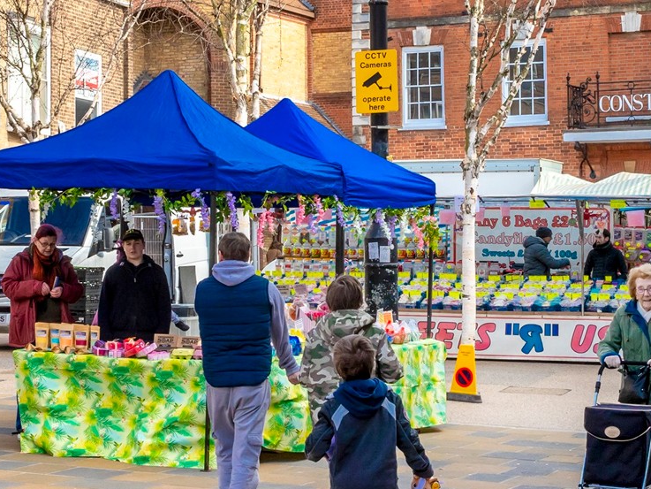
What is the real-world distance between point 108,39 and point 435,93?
703 centimetres

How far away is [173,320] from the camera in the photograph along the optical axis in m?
14.1

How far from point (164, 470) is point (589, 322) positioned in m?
8.51

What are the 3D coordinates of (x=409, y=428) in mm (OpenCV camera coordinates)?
(345, 759, 6486)

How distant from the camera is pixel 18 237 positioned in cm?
1983

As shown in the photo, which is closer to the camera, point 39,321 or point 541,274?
point 39,321

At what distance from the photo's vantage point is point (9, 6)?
2421 cm

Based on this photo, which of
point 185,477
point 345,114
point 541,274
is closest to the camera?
point 185,477

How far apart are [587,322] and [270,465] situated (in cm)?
805

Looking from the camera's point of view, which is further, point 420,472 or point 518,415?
point 518,415

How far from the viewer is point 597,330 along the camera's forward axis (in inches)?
670

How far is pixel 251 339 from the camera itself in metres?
8.06

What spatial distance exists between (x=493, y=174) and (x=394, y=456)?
23572 millimetres

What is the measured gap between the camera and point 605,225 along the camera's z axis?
21342 millimetres

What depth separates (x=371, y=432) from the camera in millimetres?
6252

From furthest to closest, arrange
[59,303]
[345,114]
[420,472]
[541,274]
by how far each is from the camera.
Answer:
[345,114]
[541,274]
[59,303]
[420,472]

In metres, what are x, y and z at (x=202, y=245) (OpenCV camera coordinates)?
(-1.65, 0.01, 20.99)

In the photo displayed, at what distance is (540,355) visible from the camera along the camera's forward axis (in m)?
17.4

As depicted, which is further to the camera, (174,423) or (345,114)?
(345,114)

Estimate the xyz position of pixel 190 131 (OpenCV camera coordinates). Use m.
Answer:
(-0.86, -0.72, 9.96)

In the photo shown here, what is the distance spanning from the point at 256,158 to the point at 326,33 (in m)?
23.6

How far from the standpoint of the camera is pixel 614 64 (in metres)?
30.0

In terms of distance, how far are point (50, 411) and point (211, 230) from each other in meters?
1.59
